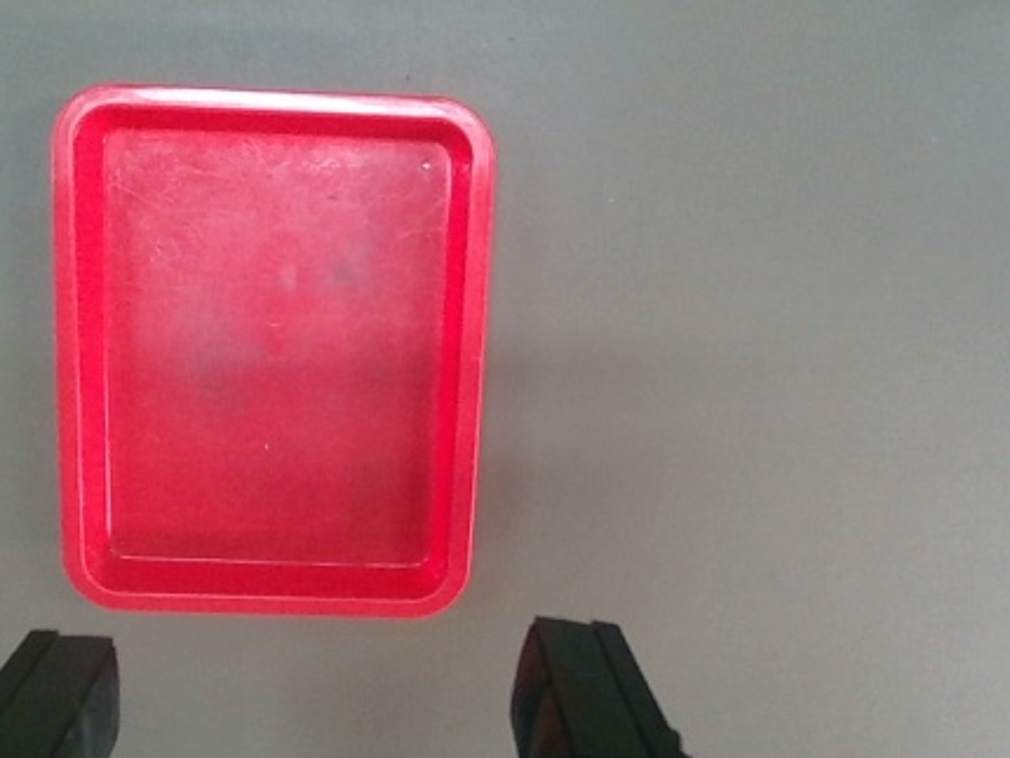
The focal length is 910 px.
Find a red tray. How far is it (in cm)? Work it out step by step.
Location: (273, 256)
Edge pixels: (260, 610), (275, 94)
Apparent size = √((275 - 260)² + (610 - 94)²) = 516 px
Physical size ≈ 32.6 cm
Distance = focal length · physical size / apparent size = 910 · 32.6 / 516 = 57.5 cm
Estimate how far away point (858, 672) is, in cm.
64.6
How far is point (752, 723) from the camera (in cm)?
65.2
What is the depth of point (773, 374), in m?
0.60
